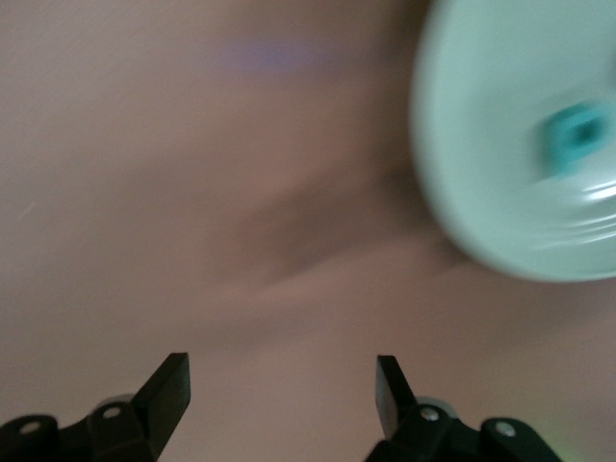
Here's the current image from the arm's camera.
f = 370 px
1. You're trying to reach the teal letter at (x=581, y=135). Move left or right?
Confirmed: right.
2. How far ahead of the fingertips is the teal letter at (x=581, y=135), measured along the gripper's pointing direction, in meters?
About 0.014 m.
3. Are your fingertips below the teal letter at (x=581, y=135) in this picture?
Yes.
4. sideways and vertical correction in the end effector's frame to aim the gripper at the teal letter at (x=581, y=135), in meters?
It's 0.134 m to the right and 0.103 m up.
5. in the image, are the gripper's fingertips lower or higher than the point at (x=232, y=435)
The gripper's fingertips are higher in the image.
